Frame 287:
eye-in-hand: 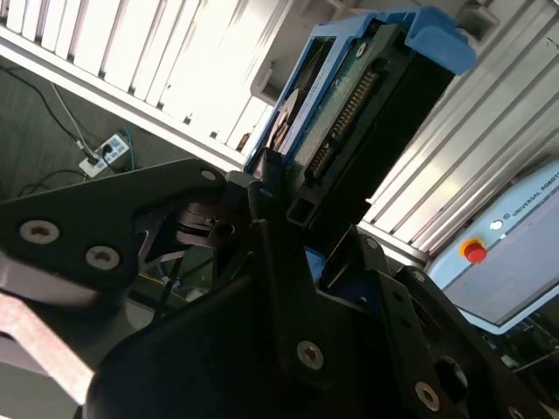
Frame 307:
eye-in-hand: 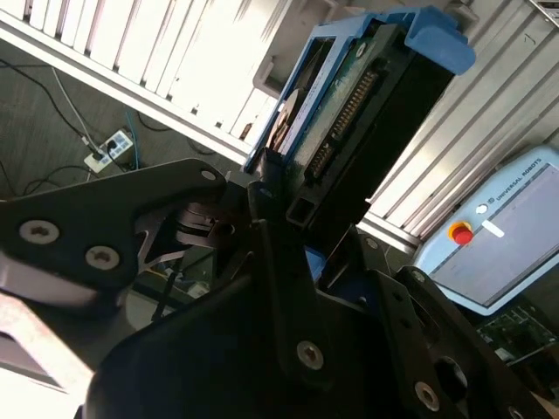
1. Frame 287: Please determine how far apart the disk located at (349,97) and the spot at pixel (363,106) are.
0.6 centimetres
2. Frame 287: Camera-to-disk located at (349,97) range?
11.3 centimetres
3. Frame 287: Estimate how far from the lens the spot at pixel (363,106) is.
11.0 centimetres
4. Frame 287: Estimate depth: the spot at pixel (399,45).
10.3 centimetres
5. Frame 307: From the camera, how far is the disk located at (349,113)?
11.4 centimetres
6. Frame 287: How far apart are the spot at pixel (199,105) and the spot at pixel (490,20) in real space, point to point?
35.1 centimetres
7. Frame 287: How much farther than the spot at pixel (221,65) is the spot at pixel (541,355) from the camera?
142.7 centimetres
